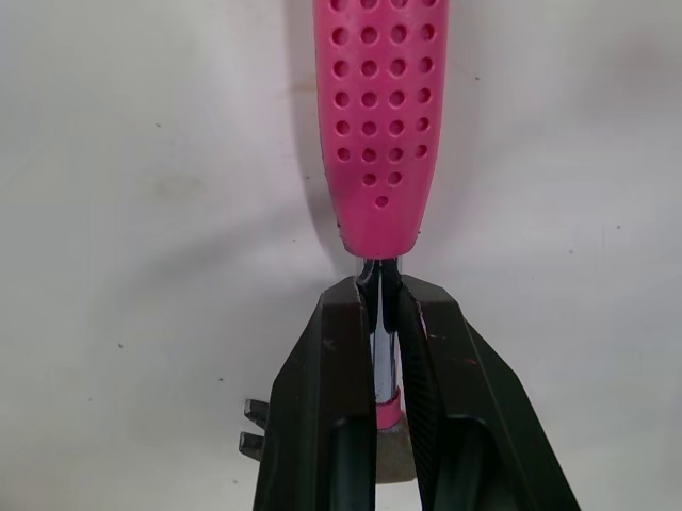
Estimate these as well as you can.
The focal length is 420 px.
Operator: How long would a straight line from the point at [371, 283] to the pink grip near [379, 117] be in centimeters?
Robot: ~3.5 cm
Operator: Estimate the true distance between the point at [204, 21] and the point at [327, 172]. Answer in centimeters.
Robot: ~3.9 cm
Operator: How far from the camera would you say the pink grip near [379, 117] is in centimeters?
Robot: ~7.3 cm
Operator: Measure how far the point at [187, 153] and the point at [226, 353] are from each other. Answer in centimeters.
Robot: ~5.6 cm
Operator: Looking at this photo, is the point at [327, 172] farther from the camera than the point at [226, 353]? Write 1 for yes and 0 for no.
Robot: 0
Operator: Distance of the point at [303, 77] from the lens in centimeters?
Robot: ~8.8 cm
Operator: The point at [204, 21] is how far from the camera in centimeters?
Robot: ~8.1 cm
